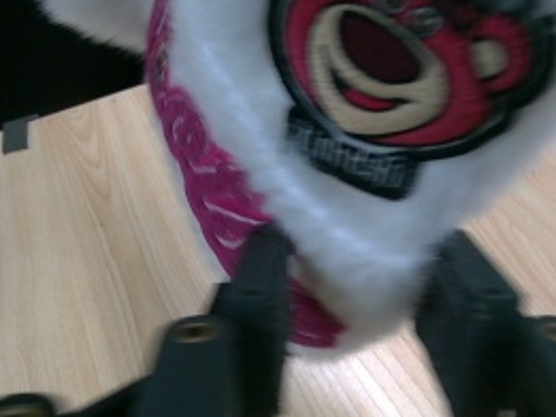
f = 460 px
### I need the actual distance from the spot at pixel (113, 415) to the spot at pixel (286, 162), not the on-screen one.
2 inches

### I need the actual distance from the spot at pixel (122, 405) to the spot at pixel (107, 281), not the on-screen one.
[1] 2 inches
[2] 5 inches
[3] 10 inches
[3]

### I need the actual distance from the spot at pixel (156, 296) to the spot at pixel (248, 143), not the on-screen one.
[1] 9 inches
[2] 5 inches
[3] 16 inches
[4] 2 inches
[1]

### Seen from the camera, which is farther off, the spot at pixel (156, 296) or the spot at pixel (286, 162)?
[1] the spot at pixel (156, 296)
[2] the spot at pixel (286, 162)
[1]

